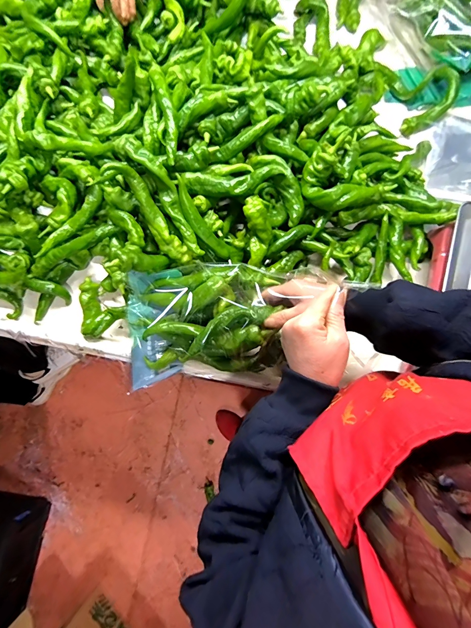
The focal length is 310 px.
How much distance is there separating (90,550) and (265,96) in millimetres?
1661

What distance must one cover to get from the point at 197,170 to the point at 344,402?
436 mm

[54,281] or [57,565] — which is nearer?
[54,281]

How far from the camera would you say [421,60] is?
2.473 ft

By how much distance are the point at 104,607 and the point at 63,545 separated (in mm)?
282

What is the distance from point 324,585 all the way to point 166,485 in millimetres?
1241

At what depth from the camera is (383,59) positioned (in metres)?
0.762

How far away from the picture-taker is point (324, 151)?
1.666ft

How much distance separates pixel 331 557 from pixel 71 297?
59.8 cm

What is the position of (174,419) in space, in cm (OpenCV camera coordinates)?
(-25.5, 44.3, 131.3)

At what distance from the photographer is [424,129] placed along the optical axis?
2.266ft

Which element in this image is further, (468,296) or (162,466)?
(162,466)

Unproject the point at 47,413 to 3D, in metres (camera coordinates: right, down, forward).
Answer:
(-0.802, 0.423, 1.334)

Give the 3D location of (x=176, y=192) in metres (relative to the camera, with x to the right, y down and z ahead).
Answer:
(-0.099, -0.204, 0.525)

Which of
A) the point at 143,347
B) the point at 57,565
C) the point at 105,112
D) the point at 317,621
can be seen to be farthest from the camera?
the point at 57,565

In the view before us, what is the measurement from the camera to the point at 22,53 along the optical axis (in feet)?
2.122

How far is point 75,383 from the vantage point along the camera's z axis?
1.364m

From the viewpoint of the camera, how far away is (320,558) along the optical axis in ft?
0.714

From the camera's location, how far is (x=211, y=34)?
66.6 cm

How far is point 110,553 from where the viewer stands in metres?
1.242

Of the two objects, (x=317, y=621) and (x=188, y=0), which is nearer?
(x=317, y=621)

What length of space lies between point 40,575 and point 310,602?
1.556 metres

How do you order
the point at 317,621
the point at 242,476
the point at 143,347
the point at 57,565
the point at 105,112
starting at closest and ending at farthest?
the point at 317,621
the point at 242,476
the point at 143,347
the point at 105,112
the point at 57,565
